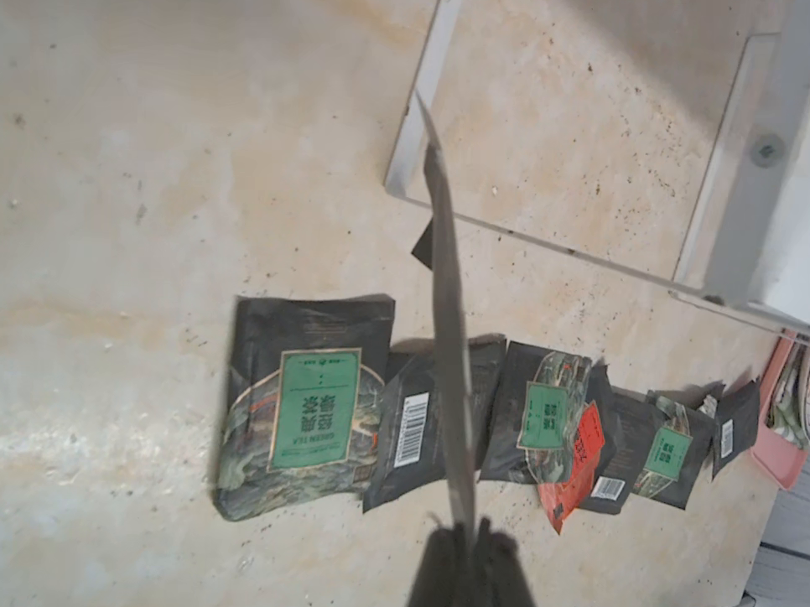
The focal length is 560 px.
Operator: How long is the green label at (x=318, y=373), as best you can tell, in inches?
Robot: ~1.9in
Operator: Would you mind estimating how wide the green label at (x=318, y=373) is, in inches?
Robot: ~1.4in
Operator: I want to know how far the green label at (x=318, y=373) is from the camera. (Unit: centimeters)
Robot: ~24.8cm
